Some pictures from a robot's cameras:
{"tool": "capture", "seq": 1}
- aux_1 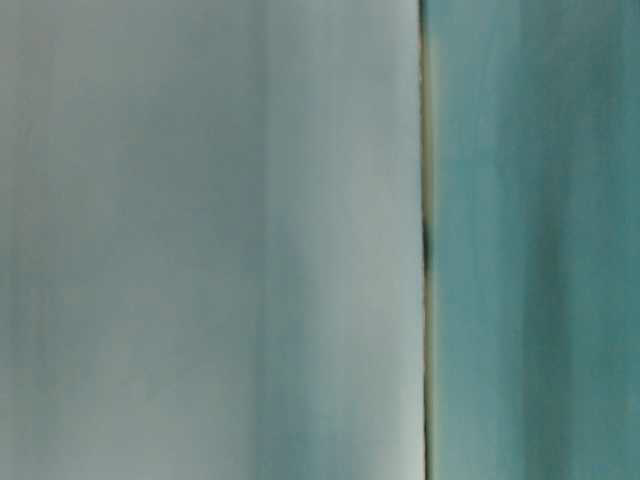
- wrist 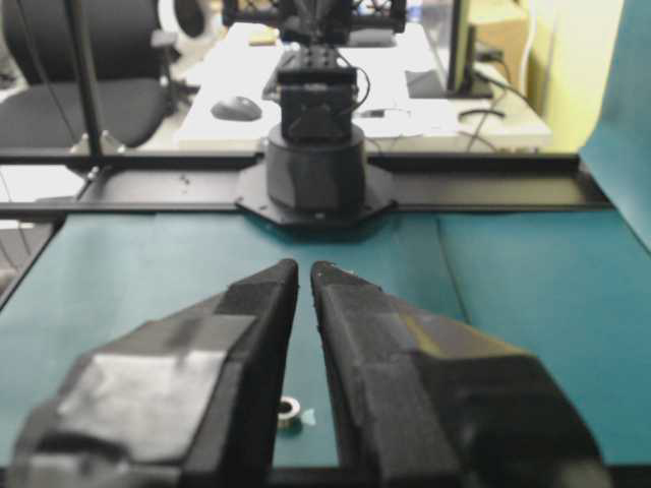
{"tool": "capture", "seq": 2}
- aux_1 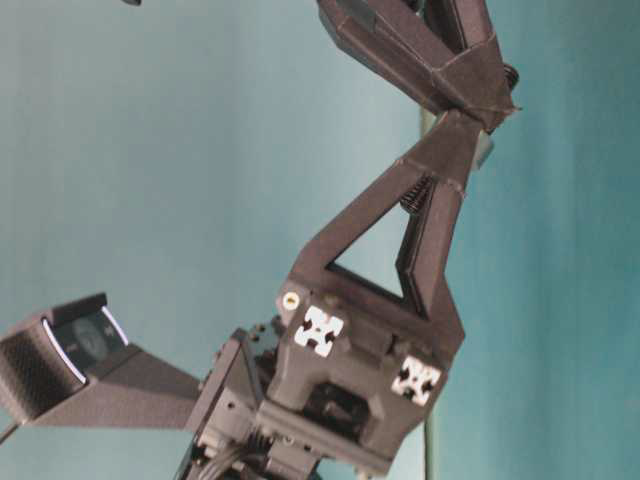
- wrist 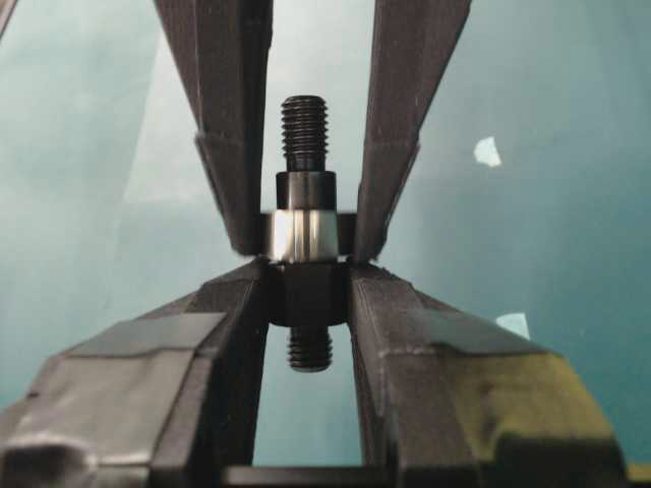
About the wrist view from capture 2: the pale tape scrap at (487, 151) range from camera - 30 cm
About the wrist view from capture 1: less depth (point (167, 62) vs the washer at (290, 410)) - the washer at (290, 410)
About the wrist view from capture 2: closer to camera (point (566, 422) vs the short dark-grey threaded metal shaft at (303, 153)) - point (566, 422)
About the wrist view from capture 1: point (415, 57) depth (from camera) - 146 cm
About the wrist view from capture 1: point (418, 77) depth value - 133 cm
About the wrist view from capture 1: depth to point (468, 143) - 105 cm
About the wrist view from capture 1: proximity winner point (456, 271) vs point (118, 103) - point (456, 271)
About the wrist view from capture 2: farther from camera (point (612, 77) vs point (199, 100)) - point (612, 77)
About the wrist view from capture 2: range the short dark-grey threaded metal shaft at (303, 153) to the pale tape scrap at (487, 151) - 16 cm
